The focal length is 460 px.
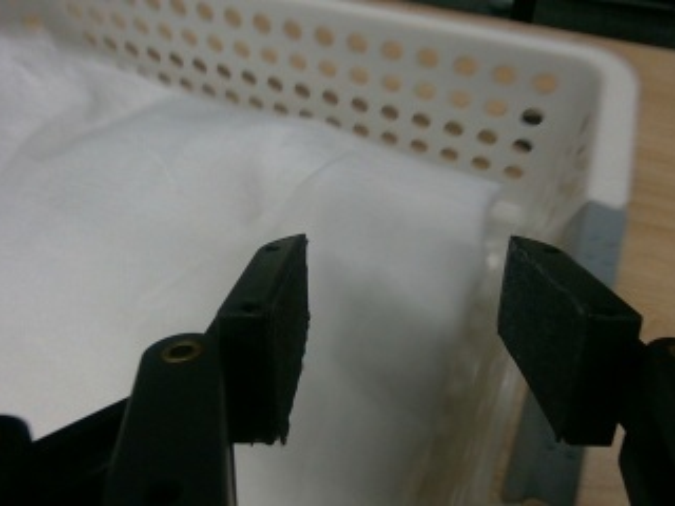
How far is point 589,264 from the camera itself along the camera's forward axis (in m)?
0.11

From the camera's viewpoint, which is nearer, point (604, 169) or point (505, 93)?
point (604, 169)

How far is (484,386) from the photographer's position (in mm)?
171

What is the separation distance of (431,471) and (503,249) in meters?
0.10

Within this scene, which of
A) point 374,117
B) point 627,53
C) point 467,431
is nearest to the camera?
point 467,431

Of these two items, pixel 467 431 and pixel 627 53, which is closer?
pixel 467 431

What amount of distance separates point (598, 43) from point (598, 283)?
269 millimetres

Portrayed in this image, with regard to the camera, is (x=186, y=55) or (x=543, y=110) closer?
(x=543, y=110)

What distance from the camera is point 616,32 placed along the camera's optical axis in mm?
1052

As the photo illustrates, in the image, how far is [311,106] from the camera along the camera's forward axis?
0.22 meters

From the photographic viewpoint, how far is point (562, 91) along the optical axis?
16.3cm

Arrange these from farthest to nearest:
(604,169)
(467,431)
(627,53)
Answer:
(627,53) > (467,431) > (604,169)

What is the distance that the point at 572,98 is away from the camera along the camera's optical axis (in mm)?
161

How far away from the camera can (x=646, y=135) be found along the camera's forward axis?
234mm

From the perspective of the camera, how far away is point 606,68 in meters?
0.15

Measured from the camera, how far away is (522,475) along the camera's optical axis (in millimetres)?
83

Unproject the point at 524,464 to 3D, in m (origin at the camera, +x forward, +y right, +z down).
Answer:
(0.083, 0.034, 0.039)

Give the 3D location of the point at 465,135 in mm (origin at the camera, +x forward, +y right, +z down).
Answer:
(198, 56, -51)

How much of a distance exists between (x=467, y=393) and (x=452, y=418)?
0.44 inches

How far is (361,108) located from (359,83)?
0.043 ft

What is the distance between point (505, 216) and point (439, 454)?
0.11 metres

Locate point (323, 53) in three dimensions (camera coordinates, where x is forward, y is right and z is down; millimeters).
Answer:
(196, -6, -85)

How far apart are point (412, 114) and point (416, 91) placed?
13 mm
